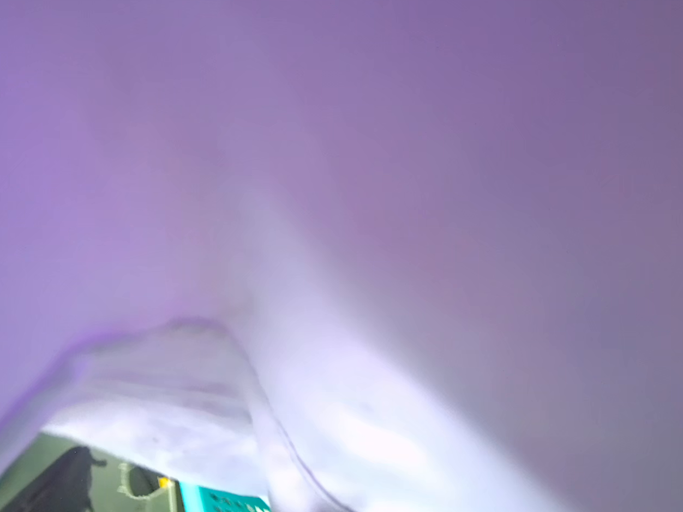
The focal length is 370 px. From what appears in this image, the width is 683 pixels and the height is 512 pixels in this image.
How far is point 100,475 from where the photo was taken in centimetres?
43.4

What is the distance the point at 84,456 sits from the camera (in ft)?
0.28

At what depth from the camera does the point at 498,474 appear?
6.8 centimetres

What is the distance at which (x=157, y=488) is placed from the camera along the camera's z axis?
393mm

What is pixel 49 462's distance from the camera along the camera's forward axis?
334mm

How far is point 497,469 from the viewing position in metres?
0.07

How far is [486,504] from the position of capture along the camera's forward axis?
0.284ft

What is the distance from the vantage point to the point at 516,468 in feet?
0.23
